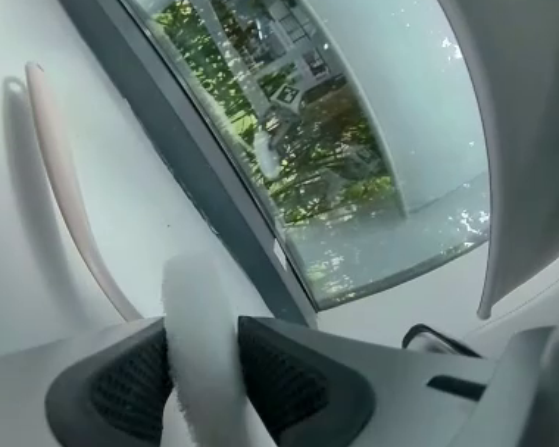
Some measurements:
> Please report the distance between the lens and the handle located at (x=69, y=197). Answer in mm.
about 93 mm
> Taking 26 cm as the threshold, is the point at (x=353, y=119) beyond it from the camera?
yes
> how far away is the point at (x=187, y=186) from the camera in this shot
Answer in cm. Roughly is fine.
about 24 cm
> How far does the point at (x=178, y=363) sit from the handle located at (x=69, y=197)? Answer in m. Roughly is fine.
about 0.11 m
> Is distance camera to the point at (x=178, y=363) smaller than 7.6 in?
yes
